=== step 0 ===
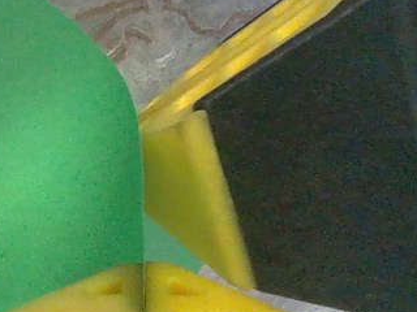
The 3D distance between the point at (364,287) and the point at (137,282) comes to 37 mm.
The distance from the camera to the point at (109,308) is 75 mm.
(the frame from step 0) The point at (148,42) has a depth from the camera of 137 mm.
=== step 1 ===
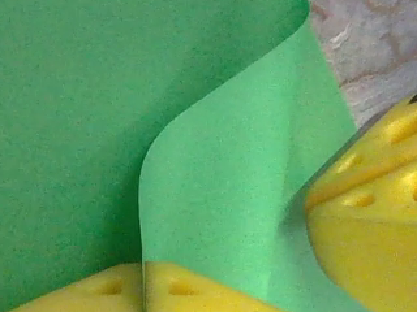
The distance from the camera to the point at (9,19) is 77 mm.
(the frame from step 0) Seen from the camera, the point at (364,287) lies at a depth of 91 mm.
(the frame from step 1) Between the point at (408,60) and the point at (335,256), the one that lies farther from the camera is the point at (408,60).
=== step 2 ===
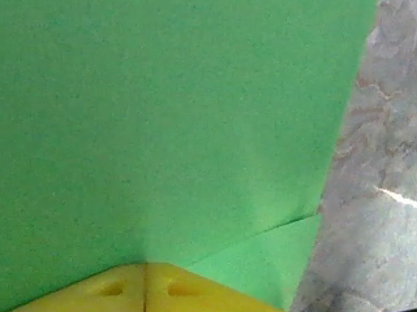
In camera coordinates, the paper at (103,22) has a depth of 66 mm.
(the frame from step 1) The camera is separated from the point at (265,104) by 112 mm.
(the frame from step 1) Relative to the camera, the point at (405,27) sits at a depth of 143 mm.
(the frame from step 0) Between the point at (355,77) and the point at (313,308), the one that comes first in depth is the point at (355,77).
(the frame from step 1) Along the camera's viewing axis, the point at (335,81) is 128 mm out.
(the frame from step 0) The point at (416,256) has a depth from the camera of 86 mm.
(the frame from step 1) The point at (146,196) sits 97 mm from the camera.
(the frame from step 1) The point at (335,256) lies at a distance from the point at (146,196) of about 42 mm.
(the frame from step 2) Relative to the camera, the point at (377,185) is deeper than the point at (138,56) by 110 mm.
